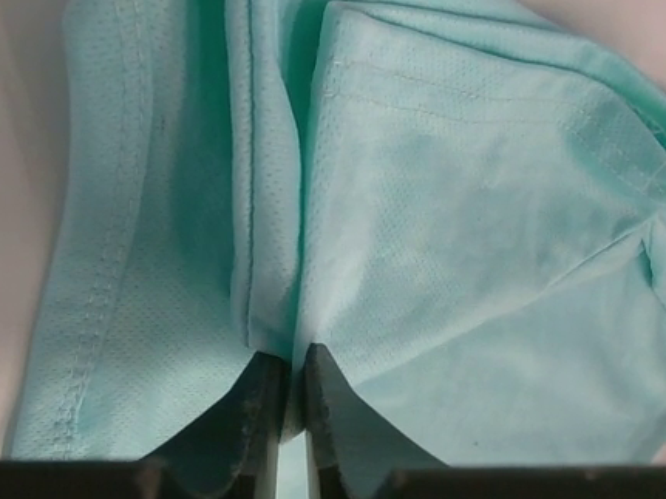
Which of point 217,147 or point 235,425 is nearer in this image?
point 235,425

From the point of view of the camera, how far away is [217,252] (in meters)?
0.139

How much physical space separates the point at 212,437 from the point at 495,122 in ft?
0.420

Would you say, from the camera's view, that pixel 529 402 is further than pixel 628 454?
No

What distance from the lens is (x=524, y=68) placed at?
6.64 inches

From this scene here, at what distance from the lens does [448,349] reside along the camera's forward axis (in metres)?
0.231

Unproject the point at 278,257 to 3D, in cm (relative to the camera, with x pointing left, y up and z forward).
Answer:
(1.2, -0.2, 13.7)

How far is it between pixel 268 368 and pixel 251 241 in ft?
0.095

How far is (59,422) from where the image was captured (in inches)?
5.27

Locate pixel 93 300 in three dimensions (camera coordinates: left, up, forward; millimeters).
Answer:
(51, -11, 125)

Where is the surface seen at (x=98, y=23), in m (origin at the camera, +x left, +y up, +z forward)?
(0.039, 0.037, 0.099)

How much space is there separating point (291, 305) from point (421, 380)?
0.333ft

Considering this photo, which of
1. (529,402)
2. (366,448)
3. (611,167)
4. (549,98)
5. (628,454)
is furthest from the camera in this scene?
(628,454)

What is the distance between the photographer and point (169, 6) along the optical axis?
0.350ft

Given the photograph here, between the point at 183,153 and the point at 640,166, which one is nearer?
the point at 183,153

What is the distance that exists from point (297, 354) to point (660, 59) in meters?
0.164

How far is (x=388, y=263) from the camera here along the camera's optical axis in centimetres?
17.6

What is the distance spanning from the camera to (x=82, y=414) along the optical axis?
13.6cm

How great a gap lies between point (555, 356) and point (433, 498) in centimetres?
28.6

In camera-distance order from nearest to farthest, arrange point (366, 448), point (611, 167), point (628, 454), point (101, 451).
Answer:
1. point (366, 448)
2. point (101, 451)
3. point (611, 167)
4. point (628, 454)

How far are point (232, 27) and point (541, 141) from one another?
0.117 m

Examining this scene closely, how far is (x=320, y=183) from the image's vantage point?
0.145 metres

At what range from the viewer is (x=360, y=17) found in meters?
0.131
